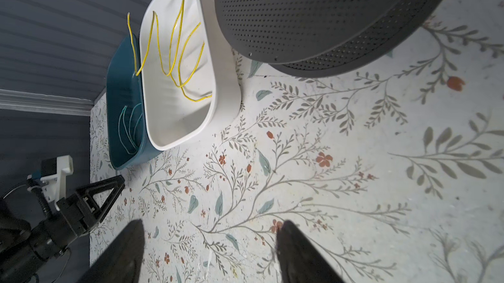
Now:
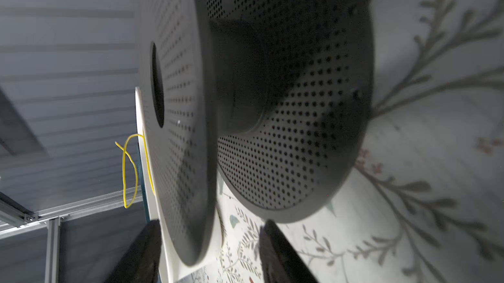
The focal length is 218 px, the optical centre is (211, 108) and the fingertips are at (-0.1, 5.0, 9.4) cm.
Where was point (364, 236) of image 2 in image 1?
[411, 63]
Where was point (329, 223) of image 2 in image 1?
[384, 63]
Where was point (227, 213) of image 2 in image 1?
[253, 91]
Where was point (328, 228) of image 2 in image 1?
[382, 66]
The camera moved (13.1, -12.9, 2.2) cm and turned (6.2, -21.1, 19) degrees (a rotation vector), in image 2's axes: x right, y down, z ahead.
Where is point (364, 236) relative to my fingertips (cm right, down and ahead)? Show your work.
In image 1: (411, 63)
Lens distortion: small
Corrected for the turn = (411, 63) rotated by (-6.2, 21.1, -19) degrees = (583, -45)
Disparity in y = -45 − 236 = -281 px
Pixels from centre = -45 − 108 = -153 px
Depth = (focal length × move down − pixels from centre × move ahead) ÷ disparity = (218 × (-12.9) − (-153) × 2.2) ÷ (-281) = (-2812.2 − (-336.6)) ÷ (-281) = -2475.6 ÷ (-281) = 8.8 cm
Right of the camera ≈ 6.2 cm
Down from the camera ≈ 4.9 cm
Offset = (right, down, depth) − fingertips = (6.2, 4.9, 8.8) − (-0.1, 5.0, 9.4) = (6.3, -0.1, -0.6) cm
Is that point where the fingertips would close? no
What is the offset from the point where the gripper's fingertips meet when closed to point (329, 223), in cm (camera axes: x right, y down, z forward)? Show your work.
In image 1: (384, 63)
Lens distortion: small
Corrected for the turn = (384, 63) rotated by (-6.2, 21.1, -19) degrees = (527, -23)
Disparity in y = -23 − 223 = -246 px
Pixels from centre = -23 − 108 = -131 px
Depth = (focal length × move down − pixels from centre × move ahead) ÷ disparity = (218 × (-12.9) − (-131) × 2.2) ÷ (-246) = (-2812.2 − (-288.2)) ÷ (-246) = -2524 ÷ (-246) = 10.3 cm
Right of the camera ≈ 5.6 cm
Down from the camera ≈ 5.2 cm
Offset = (right, down, depth) − fingertips = (5.6, 5.2, 10.3) − (-0.1, 5.0, 9.4) = (5.7, 0.2, 0.9) cm
Is that point where the fingertips would close? no
